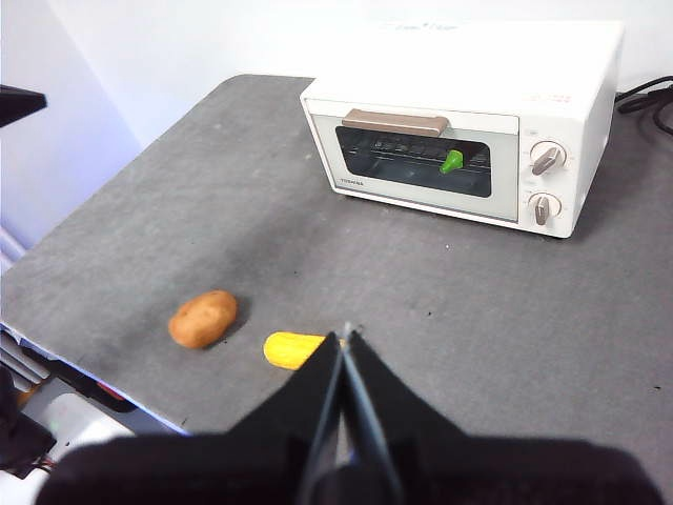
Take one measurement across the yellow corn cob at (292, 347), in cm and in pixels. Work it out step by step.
True size ≈ 4.1 cm
Edges: (291, 368), (294, 334)
Size in the image = √((294 - 291)² + (368 - 334)²) = 34 px
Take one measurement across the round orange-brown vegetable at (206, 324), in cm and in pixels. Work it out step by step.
True size ≈ 6.4 cm
Edges: (193, 298), (214, 340)
Size in the image = √((214 - 193)² + (340 - 298)²) = 47 px
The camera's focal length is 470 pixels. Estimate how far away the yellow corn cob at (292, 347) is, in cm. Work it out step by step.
Distance = focal length × true size / size in the image = 470 × 4.1 / 34 = 56.7 cm
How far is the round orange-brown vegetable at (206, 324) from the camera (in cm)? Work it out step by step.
Distance = focal length × true size / size in the image = 470 × 6.4 / 47 = 64.0 cm
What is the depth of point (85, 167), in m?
1.596
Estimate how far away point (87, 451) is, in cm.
5.4
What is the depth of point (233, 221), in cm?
82.0
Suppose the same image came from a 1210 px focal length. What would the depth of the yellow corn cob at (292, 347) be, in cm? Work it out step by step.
Distance = focal length × true size / size in the image = 1210 × 4.1 / 34 = 145.9 cm
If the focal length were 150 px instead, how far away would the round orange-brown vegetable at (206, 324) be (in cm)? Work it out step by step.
Distance = focal length × true size / size in the image = 150 × 6.4 / 47 = 20.4 cm
